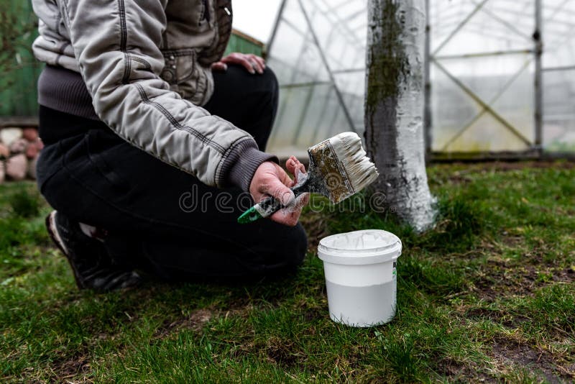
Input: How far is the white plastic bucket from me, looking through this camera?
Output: about 1.07 m
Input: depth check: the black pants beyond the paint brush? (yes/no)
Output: yes
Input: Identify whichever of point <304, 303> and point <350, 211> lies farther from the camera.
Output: point <350, 211>
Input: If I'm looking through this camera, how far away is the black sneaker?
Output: about 1.36 m
